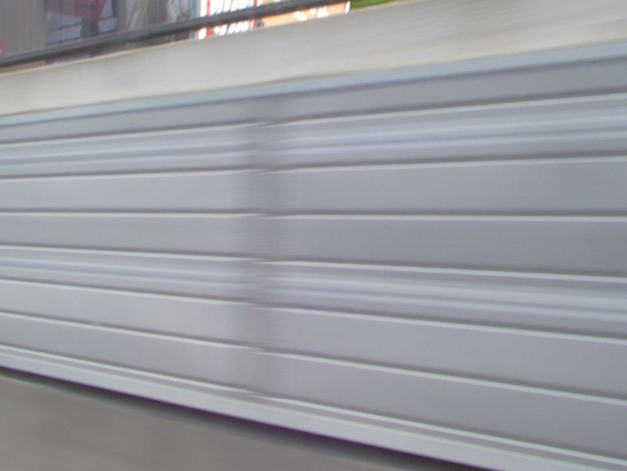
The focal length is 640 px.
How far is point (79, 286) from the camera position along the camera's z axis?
9.84 ft

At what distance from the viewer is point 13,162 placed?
327 cm

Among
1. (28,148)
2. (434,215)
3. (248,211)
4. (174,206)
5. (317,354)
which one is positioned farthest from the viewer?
(28,148)

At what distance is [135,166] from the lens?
2826 mm

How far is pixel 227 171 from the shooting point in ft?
8.50

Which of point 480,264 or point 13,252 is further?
point 13,252

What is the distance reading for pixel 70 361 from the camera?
3.02m

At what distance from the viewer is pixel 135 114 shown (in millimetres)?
2848

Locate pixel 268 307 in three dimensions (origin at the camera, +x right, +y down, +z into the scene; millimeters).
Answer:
(-175, 267, 2445)

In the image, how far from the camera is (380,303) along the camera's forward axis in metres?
2.22

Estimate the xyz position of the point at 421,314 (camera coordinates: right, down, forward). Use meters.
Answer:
(0.36, 0.26, 2.14)

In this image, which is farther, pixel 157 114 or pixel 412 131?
pixel 157 114

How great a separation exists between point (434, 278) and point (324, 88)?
786 mm

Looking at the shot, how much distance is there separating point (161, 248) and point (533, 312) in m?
1.54

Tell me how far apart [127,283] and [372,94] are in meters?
1.37

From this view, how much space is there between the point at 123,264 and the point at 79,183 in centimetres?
48

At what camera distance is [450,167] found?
2.14 meters

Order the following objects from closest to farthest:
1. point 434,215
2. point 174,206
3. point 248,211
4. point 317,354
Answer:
point 434,215
point 317,354
point 248,211
point 174,206

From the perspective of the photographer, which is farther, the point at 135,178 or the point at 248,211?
the point at 135,178

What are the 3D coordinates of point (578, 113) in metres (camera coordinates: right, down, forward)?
(0.78, -0.34, 1.95)

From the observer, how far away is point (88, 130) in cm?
301

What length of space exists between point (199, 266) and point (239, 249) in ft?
0.72

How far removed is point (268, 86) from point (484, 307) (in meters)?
1.18
